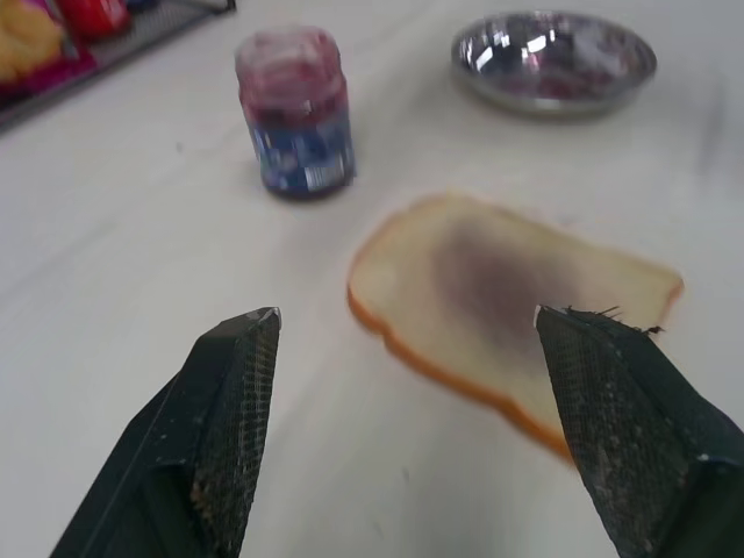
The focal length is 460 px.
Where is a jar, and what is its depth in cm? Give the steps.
Location: (295, 109)
Opposite edges: (284, 29), (308, 198)
Size in pixels = √((308 - 284)² + (198 - 29)²) = 171 px
Physical size ≈ 9.0 cm
Depth = focal length × physical size / size in pixels = 460 × 9.0 / 171 = 24.2 cm
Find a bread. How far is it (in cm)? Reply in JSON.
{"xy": [499, 303], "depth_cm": 20.5}
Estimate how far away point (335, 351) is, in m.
0.208
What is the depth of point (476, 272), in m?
0.216
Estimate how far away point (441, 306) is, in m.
0.205
